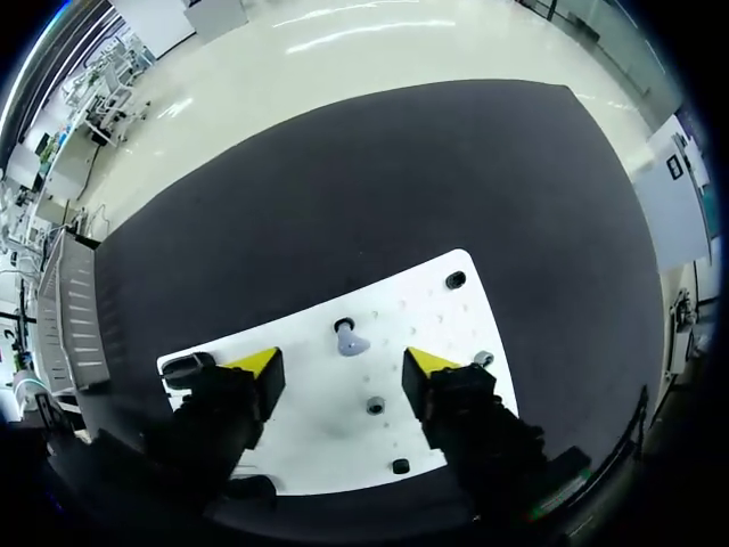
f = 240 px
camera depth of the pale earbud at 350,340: 128 millimeters
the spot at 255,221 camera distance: 190 millimeters
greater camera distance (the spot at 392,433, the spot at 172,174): the spot at 172,174
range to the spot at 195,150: 222 millimeters
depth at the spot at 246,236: 188 millimeters
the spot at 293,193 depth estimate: 191 millimeters
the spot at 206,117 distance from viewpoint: 235 millimeters
